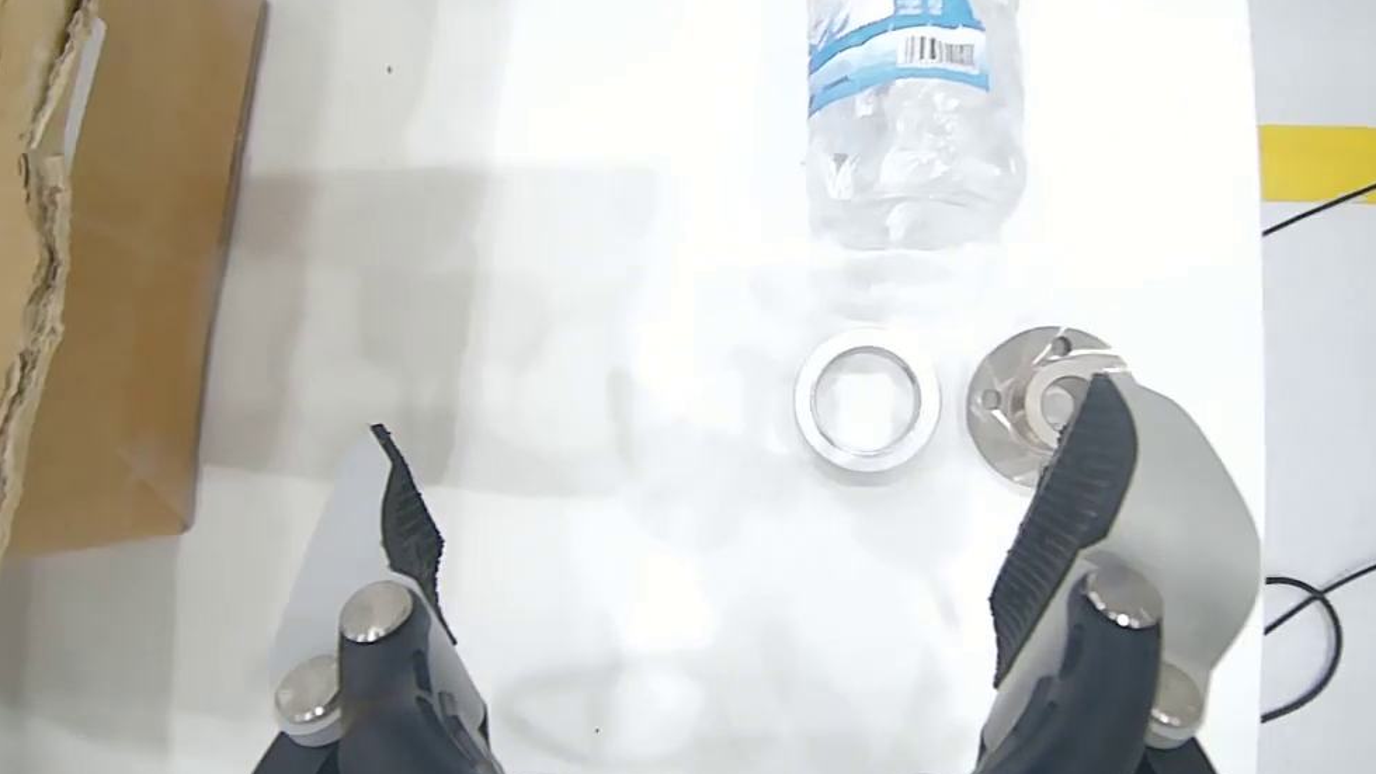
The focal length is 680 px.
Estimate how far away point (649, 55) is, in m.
0.263
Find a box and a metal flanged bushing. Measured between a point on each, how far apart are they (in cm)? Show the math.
Box: pixel (69, 63), depth ~ 11.4 cm
Metal flanged bushing: pixel (1029, 384), depth ~ 22.4 cm
Offset across the image ~ 22.3 cm
Depth offset = 22.4 - 11.4 = 11.0 cm
Total distance = sqrt(offset across the image**2 + depth offset**2) = sqrt(22.3**2 + 11.0**2) = 24.9 cm
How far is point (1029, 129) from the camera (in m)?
0.244
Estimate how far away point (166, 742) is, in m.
0.273
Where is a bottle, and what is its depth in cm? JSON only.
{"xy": [917, 156], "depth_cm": 19.7}
